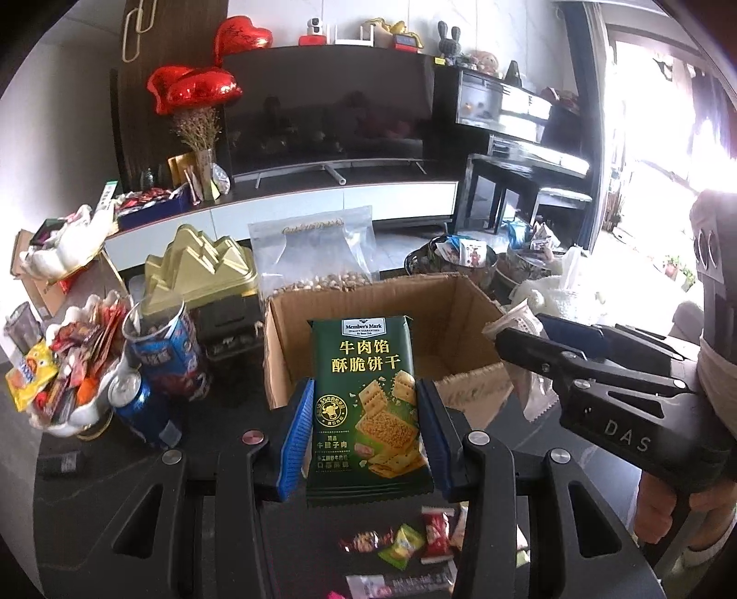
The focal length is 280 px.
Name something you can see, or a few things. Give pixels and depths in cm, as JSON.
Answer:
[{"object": "blue can", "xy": [138, 406], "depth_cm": 22.8}, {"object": "open cardboard box", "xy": [465, 314], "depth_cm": 34.1}, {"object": "green cracker packet", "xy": [366, 406], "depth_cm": 11.4}, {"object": "snack cup", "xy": [161, 350], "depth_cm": 27.2}]

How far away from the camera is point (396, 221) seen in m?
1.499

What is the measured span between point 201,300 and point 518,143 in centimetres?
168.5

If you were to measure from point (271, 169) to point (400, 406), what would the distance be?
1.589m

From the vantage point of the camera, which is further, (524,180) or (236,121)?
(524,180)

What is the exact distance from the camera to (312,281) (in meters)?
0.481

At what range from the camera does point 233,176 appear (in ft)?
4.264

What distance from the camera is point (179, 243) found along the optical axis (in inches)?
13.96

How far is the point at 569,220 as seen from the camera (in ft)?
5.800

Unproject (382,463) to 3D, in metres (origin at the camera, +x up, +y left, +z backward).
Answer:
(-0.061, -0.007, -0.103)

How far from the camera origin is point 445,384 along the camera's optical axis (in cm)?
21.0

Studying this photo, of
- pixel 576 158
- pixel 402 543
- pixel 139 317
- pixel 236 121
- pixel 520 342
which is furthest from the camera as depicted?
pixel 576 158

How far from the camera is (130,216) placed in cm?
95.5

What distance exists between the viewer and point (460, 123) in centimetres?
128.7

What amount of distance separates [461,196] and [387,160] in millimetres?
494

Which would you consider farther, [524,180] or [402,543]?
[524,180]

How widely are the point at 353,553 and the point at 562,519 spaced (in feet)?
0.898

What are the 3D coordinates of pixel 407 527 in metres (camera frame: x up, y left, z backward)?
(-0.229, -0.046, -0.238)
